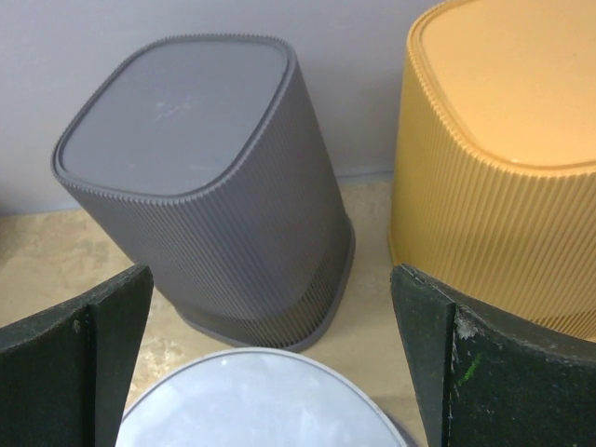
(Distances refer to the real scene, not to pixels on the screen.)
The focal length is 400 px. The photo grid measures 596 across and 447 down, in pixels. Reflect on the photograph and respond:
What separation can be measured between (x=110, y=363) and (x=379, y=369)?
1.372ft

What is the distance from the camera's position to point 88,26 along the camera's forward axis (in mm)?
467

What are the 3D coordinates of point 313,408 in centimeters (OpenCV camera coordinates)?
(0.8, 9.9, 21.5)

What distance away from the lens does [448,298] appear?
0.108 meters

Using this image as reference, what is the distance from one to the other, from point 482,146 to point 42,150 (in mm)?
662

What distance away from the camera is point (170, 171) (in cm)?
29.9

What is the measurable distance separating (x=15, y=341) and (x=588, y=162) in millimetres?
275

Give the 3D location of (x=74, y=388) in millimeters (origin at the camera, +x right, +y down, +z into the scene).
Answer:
(-52, 38, 88)

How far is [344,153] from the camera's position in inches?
24.28

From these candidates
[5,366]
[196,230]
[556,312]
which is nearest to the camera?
[5,366]

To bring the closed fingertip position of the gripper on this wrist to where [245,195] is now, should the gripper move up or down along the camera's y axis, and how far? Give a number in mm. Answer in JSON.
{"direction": "up", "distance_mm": 39}

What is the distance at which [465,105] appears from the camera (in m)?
0.274

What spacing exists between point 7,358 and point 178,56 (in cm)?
37.6

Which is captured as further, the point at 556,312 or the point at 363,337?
the point at 363,337

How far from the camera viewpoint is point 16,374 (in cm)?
6.8

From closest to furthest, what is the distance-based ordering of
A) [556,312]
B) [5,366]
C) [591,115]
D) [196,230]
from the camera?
[5,366] < [591,115] < [196,230] < [556,312]

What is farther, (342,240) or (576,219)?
(342,240)

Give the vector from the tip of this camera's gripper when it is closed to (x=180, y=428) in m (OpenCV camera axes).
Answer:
(-0.057, 0.099, 0.074)

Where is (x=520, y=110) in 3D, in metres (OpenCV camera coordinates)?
(0.141, -0.072, 0.263)

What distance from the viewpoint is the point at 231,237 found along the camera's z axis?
1.064ft

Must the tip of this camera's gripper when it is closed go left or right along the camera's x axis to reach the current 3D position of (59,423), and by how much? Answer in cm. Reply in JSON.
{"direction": "left", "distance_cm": 4.1}

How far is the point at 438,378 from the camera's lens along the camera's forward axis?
0.109 m

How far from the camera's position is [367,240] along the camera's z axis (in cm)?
57.4

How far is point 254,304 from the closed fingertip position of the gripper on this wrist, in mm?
270

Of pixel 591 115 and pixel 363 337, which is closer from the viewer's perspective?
pixel 591 115

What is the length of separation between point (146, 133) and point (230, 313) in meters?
0.204

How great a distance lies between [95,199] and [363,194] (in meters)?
0.406
